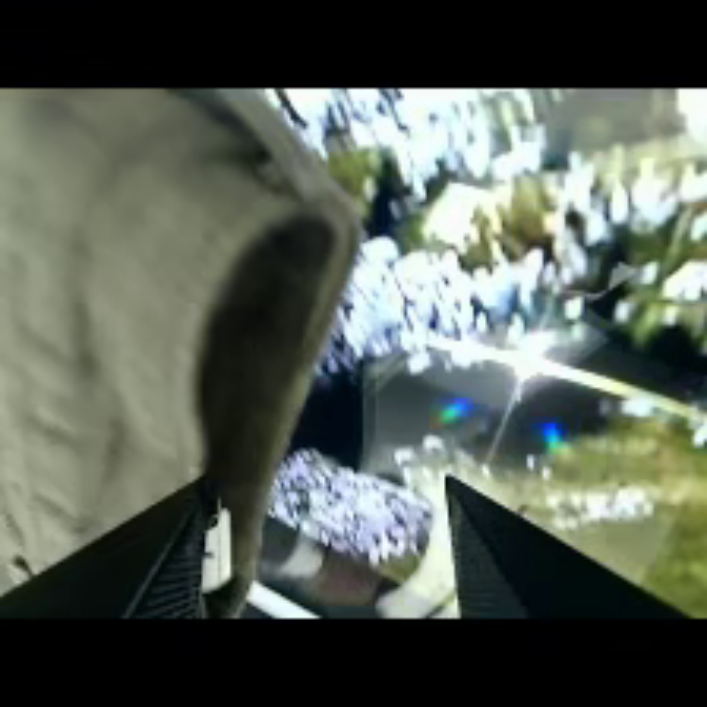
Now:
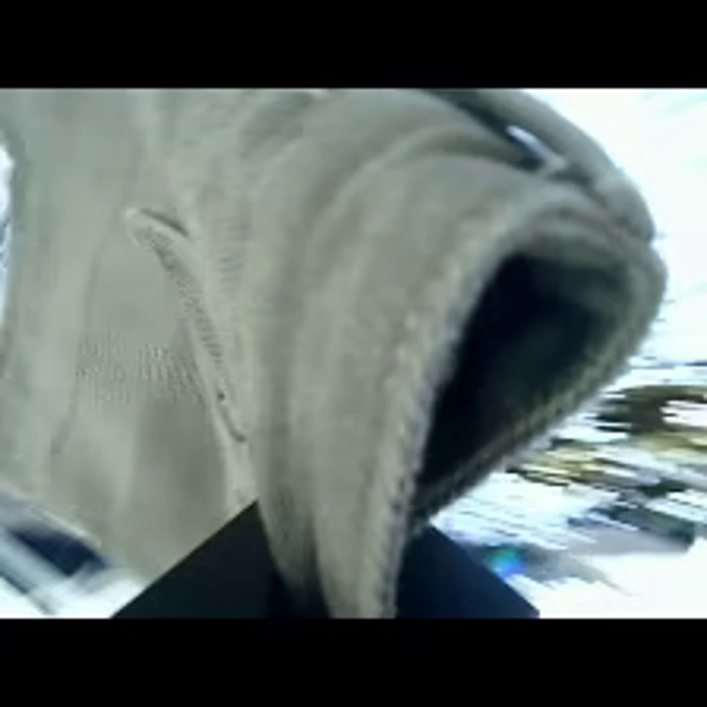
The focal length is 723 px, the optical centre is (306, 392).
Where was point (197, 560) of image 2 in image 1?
on the gripper
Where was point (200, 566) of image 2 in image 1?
on the gripper
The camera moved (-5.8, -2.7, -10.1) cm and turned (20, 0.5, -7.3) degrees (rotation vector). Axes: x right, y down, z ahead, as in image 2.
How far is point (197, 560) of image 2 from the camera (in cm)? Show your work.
Match in image 1: it moves with the camera, so can't triangulate
Depth by eye ≈ 12.3 cm
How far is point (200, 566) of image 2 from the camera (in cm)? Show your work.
Match in image 1: it moves with the camera, so can't triangulate
Depth by eye ≈ 12.1 cm
